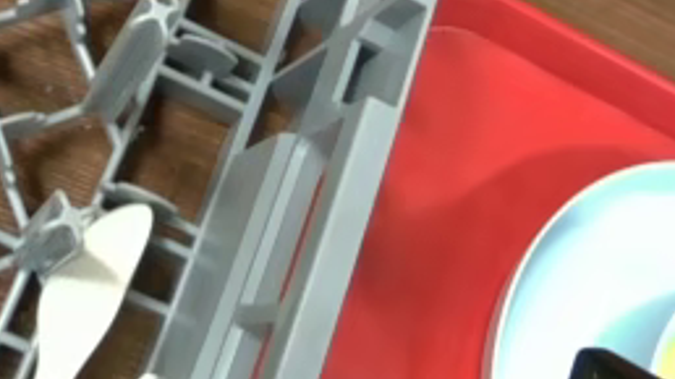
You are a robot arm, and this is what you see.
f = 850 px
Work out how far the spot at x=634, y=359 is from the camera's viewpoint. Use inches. Somewhere near 12.6 inches.
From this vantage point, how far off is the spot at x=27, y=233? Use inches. Estimated at 8.9 inches.
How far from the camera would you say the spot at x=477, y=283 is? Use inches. That's 12.9 inches.
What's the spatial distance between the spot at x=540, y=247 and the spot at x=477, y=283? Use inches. About 1.0 inches.
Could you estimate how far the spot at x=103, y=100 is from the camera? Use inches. 9.7 inches, roughly.
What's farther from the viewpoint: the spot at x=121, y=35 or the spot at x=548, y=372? That would be the spot at x=548, y=372.
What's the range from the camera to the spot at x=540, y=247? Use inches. The depth is 12.7 inches.
